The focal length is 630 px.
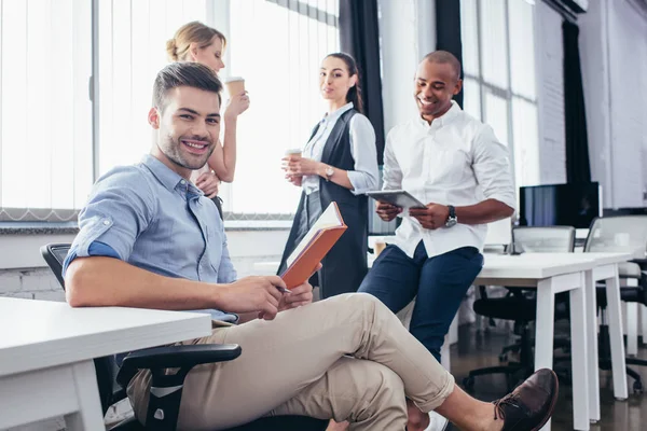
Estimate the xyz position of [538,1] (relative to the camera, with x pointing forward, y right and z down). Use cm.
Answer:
(731, 249, -248)

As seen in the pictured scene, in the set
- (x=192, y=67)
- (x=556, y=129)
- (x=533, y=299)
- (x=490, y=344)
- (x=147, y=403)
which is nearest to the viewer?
(x=147, y=403)

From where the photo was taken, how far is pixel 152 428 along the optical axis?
3.44 ft

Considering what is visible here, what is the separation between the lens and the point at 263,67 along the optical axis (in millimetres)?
3791

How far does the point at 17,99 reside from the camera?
248 centimetres

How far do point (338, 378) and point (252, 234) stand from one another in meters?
2.31

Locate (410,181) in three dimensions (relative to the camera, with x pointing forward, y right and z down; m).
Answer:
(2.52, 0.35, -0.14)

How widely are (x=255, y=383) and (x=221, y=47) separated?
1.60 m

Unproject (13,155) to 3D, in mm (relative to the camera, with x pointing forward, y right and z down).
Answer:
(2467, -1211, -234)

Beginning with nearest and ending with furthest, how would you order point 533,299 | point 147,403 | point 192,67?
point 147,403, point 192,67, point 533,299

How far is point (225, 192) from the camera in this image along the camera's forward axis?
3535mm

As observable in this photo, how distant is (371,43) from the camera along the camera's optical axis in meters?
4.29

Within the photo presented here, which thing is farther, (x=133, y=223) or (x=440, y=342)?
(x=440, y=342)

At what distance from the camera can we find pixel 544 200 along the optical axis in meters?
5.98

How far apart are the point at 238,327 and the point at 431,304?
41.3 inches

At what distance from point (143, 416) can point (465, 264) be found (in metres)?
1.37

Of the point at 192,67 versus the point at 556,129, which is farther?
the point at 556,129

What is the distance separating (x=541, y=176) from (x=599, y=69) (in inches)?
71.5

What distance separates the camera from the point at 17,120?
2.49 m

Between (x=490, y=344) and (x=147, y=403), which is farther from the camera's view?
(x=490, y=344)

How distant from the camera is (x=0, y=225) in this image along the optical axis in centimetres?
237

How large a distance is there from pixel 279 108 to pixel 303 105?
237 millimetres

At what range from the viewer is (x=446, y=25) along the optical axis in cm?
502
